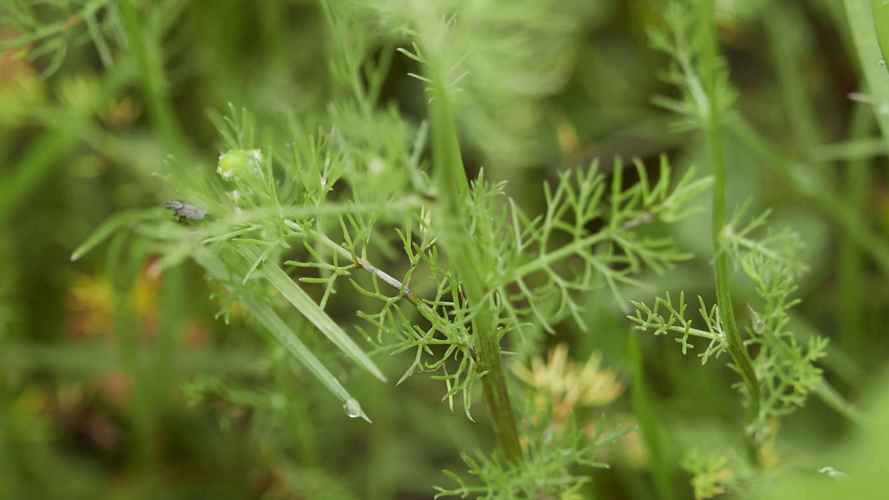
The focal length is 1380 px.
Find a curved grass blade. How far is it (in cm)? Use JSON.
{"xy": [317, 317], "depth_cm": 23.6}
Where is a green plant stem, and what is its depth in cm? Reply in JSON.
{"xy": [713, 141], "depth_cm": 24.1}
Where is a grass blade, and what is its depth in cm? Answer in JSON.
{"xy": [840, 217], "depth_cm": 32.6}
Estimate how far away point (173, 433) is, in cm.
42.6
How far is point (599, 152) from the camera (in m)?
0.422
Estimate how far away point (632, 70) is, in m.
0.450
